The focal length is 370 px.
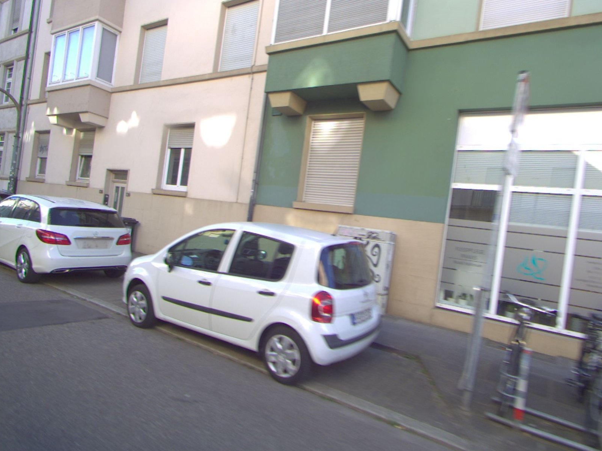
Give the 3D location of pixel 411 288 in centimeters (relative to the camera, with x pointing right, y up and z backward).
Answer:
(211, -116, -697)

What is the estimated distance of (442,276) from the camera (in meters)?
6.89

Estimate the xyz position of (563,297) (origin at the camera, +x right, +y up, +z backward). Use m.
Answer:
(4.28, -1.12, -5.77)

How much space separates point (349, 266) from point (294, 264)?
3.40ft

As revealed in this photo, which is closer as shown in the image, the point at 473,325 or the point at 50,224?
the point at 473,325

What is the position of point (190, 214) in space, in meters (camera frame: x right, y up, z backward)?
(-3.10, 0.28, -10.73)

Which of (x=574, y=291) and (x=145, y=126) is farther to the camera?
(x=145, y=126)

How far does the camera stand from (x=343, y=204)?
8.24 meters

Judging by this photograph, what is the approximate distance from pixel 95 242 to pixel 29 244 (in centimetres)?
99

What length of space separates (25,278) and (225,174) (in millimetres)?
4902

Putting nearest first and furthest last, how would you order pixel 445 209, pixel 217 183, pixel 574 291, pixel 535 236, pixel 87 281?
pixel 574 291 < pixel 535 236 < pixel 445 209 < pixel 87 281 < pixel 217 183

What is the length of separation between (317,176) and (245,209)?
209 cm

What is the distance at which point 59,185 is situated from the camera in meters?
15.3

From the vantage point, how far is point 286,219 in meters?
8.79

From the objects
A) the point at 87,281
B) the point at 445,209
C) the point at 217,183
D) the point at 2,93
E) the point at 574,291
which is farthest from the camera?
the point at 2,93

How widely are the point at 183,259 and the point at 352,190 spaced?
4336 millimetres

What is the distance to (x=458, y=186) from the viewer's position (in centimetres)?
686

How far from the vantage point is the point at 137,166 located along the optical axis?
12.4m

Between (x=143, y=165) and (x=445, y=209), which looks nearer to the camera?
(x=445, y=209)

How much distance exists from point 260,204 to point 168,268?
460cm

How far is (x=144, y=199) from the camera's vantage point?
12.0 meters

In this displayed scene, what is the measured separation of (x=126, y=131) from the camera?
12934 millimetres

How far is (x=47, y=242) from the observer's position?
6817mm
